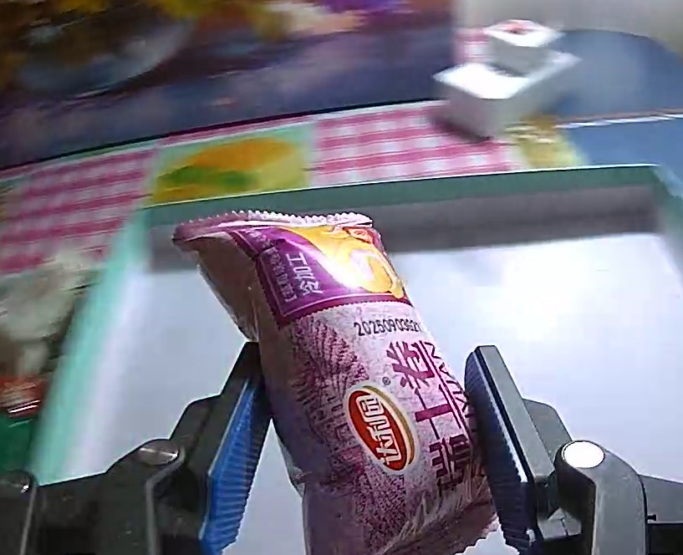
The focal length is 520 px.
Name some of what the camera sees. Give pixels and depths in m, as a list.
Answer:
- purple snack packet (357, 410): 0.092 m

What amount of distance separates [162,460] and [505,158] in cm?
28.7

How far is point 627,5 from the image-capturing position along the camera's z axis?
42.0cm

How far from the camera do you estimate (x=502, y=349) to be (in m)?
0.21

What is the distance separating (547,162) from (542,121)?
5.1 cm

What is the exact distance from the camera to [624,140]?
30.7cm

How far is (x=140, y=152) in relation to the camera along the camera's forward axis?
0.37 metres

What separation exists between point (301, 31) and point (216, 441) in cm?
32.7

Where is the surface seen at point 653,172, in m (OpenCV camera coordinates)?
(0.170, -0.053, 0.239)

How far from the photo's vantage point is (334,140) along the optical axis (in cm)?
34.3

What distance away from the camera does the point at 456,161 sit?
0.31 meters

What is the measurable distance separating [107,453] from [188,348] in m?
0.06

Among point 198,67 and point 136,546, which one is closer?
point 136,546

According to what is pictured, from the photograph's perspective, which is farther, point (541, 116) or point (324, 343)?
point (541, 116)

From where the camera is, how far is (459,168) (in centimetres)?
30.6

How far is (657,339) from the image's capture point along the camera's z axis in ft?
0.67

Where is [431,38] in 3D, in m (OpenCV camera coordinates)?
(0.065, -0.172, 0.341)
